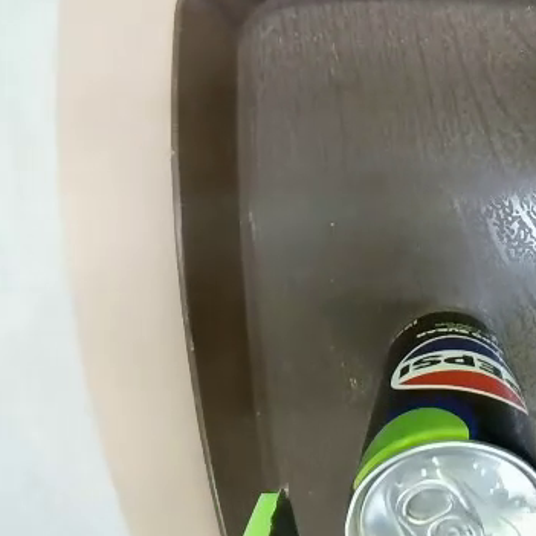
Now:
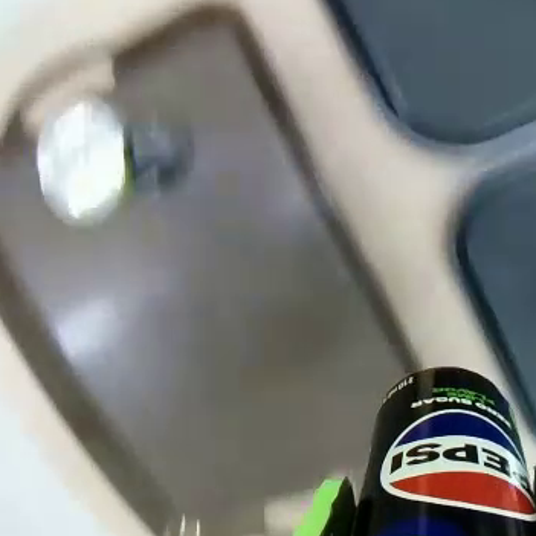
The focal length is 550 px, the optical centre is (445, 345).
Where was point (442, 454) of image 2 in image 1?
moved
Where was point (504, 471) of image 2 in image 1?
moved
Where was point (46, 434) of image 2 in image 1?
[144, 449]
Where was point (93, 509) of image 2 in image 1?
out of view
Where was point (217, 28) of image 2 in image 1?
out of view
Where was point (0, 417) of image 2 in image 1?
[69, 383]
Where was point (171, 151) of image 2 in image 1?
out of view
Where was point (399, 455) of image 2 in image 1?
moved
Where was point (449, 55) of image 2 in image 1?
out of view
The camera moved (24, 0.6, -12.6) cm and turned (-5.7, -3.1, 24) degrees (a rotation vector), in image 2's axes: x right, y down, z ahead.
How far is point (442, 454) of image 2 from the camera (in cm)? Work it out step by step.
Match in image 1: it moved, so can't triangulate
Estimated depth ≈ 13.5 cm
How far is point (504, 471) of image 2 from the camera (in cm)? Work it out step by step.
Match in image 1: it moved, so can't triangulate
Estimated depth ≈ 13.5 cm
